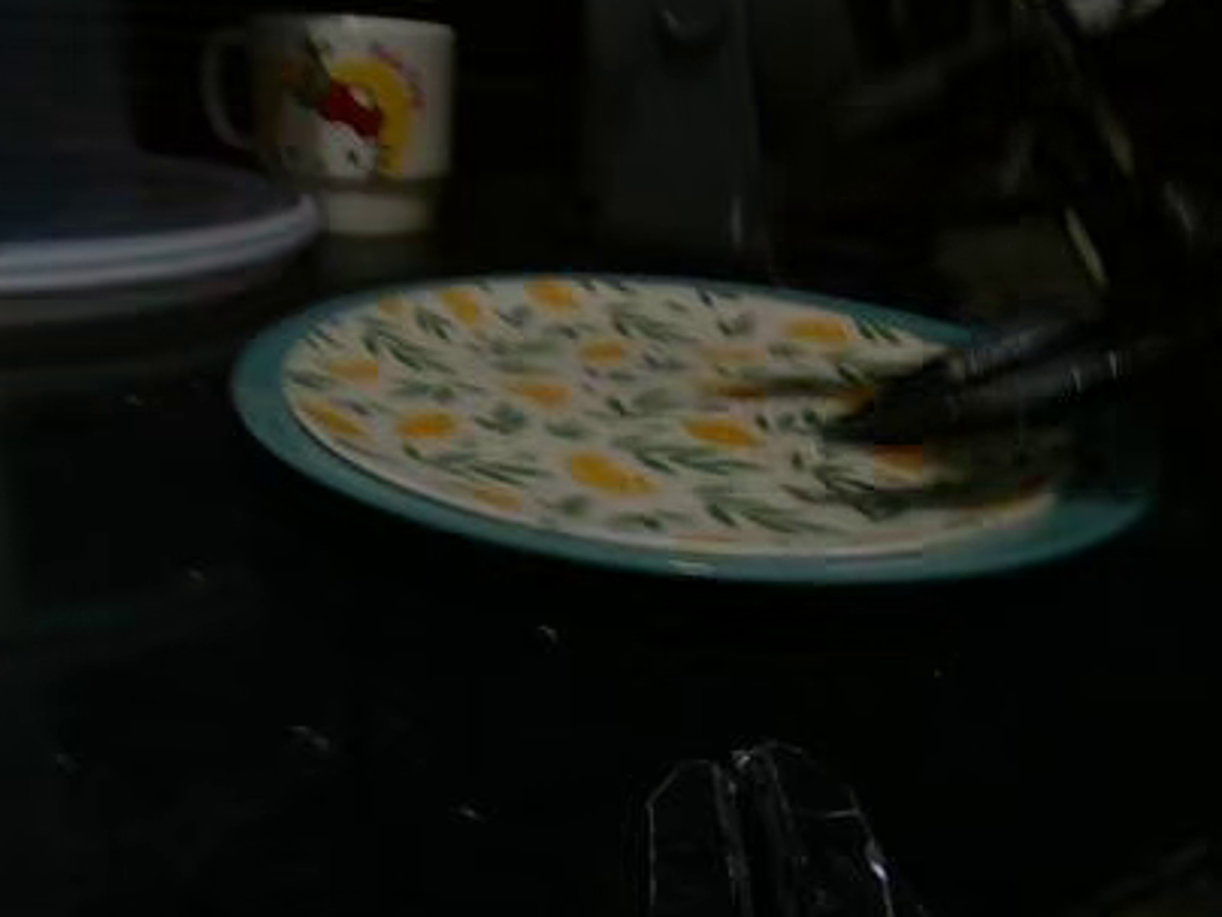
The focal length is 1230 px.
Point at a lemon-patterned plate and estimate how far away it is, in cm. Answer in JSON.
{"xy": [603, 419], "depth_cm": 30.0}
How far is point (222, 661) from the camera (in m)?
0.207
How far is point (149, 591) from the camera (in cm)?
22.5
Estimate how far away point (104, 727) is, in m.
0.188
